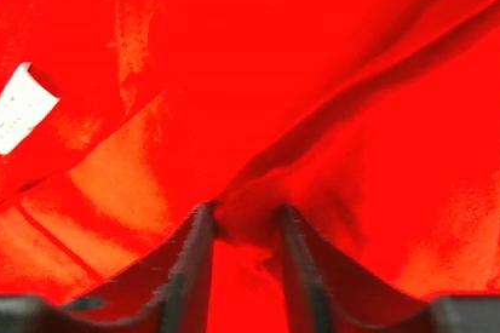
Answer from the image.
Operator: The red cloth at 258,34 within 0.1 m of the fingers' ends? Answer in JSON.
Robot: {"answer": true}
